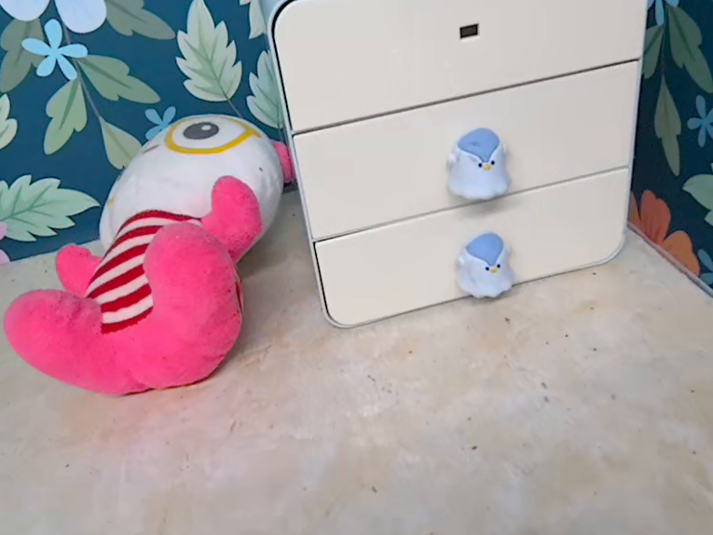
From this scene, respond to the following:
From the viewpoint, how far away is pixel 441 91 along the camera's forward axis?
0.296 metres

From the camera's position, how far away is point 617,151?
340 mm

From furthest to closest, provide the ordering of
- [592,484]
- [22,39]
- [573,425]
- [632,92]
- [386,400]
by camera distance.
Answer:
[22,39], [632,92], [386,400], [573,425], [592,484]

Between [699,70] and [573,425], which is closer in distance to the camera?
[573,425]

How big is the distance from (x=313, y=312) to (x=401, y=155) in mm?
106

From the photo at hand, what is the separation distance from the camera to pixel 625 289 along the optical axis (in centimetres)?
34.7

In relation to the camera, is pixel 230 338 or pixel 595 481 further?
pixel 230 338

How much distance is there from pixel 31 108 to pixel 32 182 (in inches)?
2.11

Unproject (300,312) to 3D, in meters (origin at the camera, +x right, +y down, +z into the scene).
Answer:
(-0.032, 0.024, 0.367)

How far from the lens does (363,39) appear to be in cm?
27.6

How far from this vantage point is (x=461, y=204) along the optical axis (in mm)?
328

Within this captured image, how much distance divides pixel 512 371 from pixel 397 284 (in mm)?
74

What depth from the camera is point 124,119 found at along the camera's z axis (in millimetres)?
472

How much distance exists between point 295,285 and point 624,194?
7.83 inches

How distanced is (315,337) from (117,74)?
25.3cm

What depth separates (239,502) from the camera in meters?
0.266

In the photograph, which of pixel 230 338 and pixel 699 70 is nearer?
pixel 230 338

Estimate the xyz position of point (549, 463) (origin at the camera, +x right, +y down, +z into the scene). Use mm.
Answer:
(80, 76, 262)

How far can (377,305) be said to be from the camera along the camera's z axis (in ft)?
1.131

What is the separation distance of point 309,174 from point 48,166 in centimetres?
27.5

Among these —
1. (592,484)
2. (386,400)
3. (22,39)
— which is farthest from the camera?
(22,39)

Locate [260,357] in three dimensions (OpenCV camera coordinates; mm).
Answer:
(-51, 45, 338)

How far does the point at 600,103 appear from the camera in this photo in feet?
1.062
